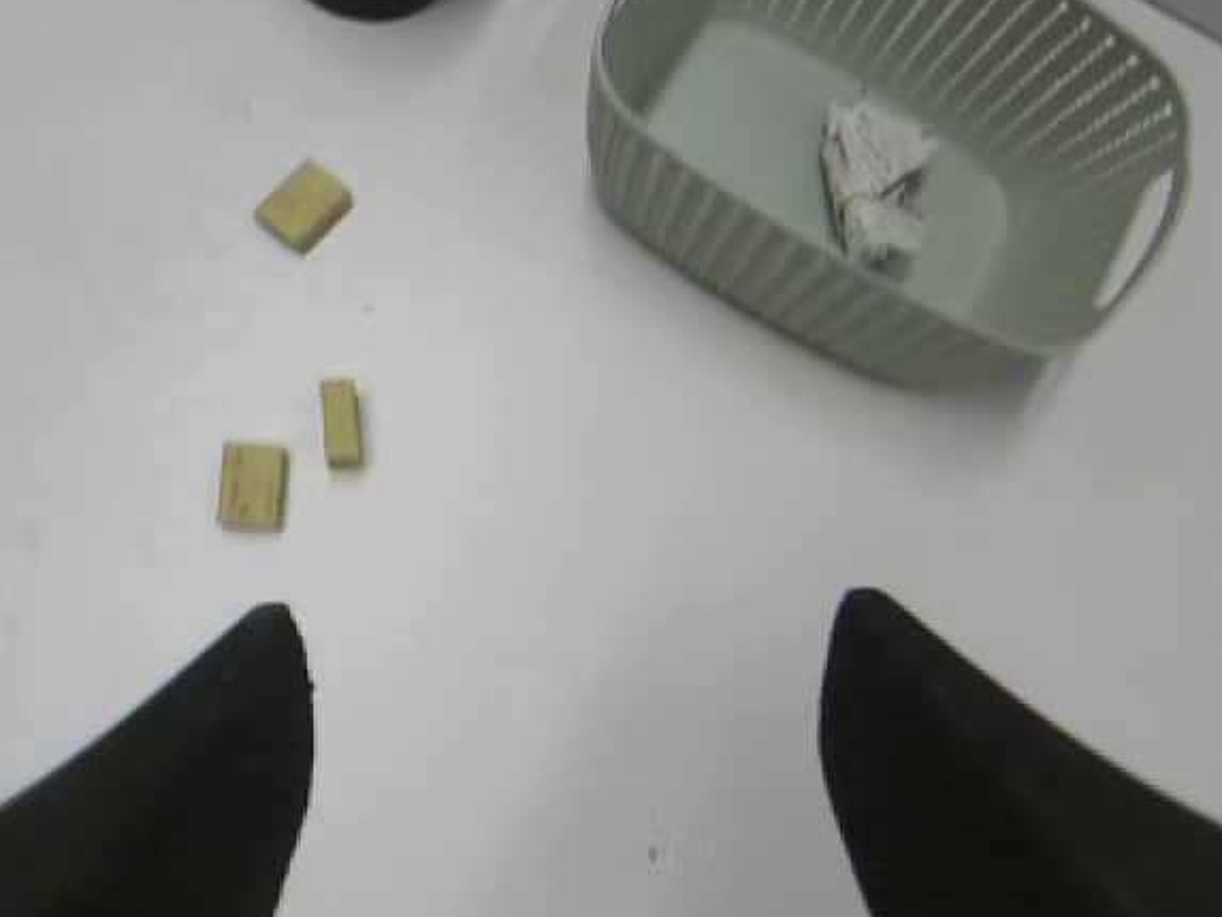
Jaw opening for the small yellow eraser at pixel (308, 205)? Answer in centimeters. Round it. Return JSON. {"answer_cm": 3}
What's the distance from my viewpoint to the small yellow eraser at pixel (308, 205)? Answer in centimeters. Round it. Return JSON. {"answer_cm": 40}
